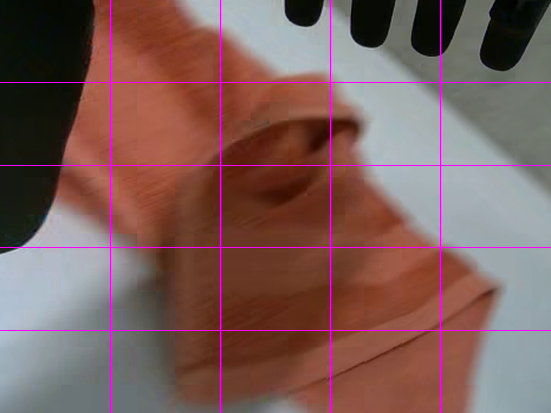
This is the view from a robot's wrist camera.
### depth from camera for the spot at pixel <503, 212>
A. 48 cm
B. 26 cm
A

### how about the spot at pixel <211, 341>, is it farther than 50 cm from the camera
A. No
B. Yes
A

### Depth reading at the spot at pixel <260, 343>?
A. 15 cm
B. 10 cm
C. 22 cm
C

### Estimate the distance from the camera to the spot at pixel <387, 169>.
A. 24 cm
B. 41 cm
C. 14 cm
B

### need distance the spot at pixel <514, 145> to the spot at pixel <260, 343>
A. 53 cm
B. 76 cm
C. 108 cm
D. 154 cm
A

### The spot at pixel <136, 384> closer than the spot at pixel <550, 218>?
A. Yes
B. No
A

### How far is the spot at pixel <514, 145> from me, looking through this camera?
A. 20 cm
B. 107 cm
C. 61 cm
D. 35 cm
C

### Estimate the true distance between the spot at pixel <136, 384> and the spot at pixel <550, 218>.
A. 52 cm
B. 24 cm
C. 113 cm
A

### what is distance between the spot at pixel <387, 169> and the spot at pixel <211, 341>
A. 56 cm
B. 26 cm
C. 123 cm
B

